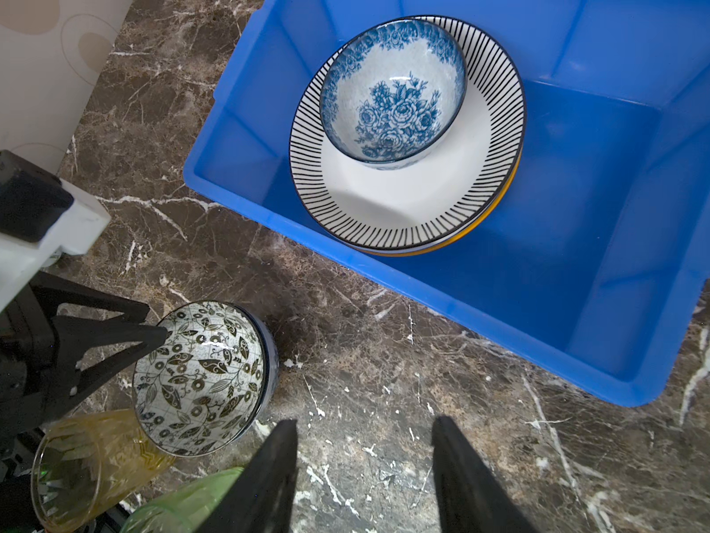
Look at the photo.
camera range to pixel (709, 311) = 0.22 meters.
depth of pixel (274, 121) = 0.32 meters.
3D distance between pixel (420, 85) and pixel (431, 256) = 0.15 meters.
pixel (307, 480) distance to camera = 0.29 meters.
depth reading for pixel (376, 510) = 0.27 meters.
camera range to pixel (420, 85) = 0.26 meters.
pixel (389, 139) depth estimate = 0.27 meters.
pixel (431, 256) range from camera = 0.28 meters.
